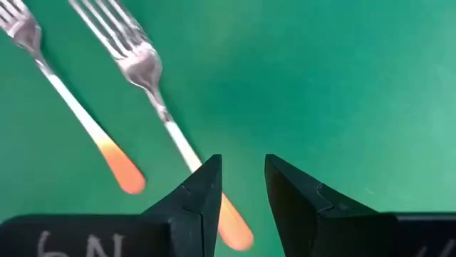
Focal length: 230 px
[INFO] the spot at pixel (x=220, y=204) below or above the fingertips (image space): below
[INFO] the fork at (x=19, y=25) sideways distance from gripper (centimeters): left 14.6
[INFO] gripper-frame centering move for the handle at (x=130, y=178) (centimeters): left 8.1, down 3.9
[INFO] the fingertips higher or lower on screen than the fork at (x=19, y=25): lower
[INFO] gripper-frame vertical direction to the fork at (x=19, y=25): up
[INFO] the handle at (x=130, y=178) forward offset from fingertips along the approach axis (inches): 2.0
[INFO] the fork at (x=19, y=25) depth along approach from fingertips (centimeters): 6.8
